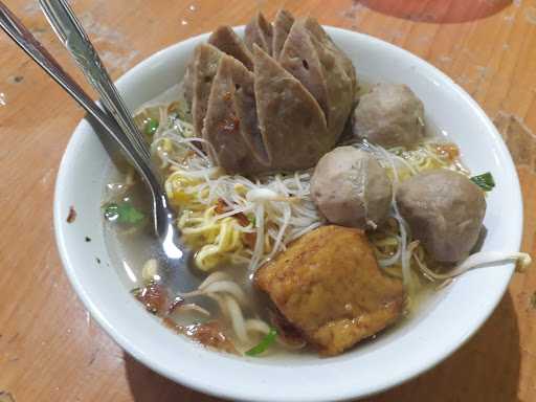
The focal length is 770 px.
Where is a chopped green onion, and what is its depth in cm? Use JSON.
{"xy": [123, 213], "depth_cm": 30.2}
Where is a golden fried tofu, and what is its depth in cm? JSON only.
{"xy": [332, 288], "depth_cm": 26.5}
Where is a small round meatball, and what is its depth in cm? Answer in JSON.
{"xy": [443, 213], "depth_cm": 27.0}
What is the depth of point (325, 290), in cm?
26.5
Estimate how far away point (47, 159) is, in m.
0.335
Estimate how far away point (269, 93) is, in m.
0.283
